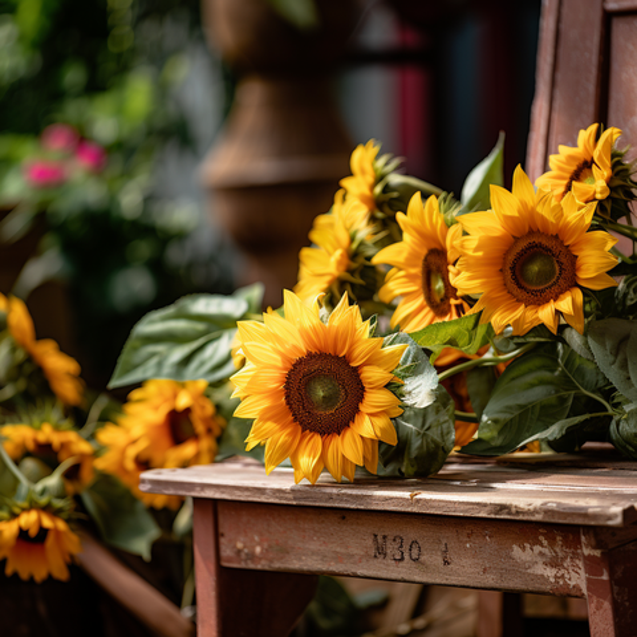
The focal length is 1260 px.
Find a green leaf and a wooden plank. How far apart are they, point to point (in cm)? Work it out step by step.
Green leaf: at (532, 397), depth: about 100.5 cm
Wooden plank: at (404, 547), depth: about 94.1 cm
Gap across the image: about 15.2 cm
Depth gap = 100.5 - 94.1 = 6.4 cm
Distance = sqrt(gap across the image^2 + depth gap^2) = sqrt(15.2^2 + 6.4^2) = 16.5 cm
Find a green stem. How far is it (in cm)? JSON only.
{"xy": [485, 361], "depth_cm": 104.2}
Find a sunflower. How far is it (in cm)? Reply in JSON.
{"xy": [317, 389], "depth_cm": 94.9}
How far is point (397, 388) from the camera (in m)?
0.95
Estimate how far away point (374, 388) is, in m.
0.94
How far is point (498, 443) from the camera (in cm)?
100.8
